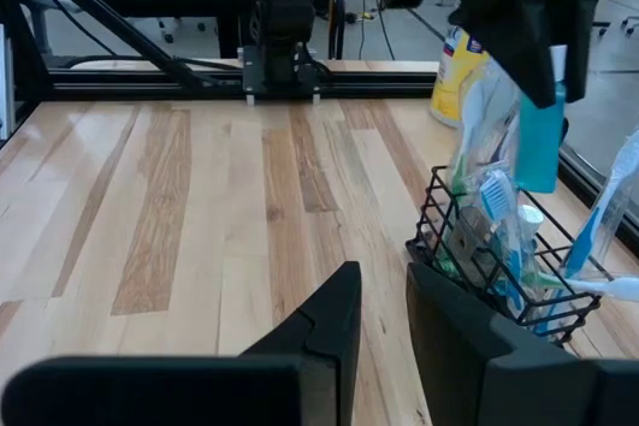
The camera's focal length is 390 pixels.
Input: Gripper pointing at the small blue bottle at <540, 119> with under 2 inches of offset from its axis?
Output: no
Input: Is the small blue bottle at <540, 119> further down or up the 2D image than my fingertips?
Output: up
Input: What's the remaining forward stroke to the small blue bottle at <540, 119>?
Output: roughly 6 inches
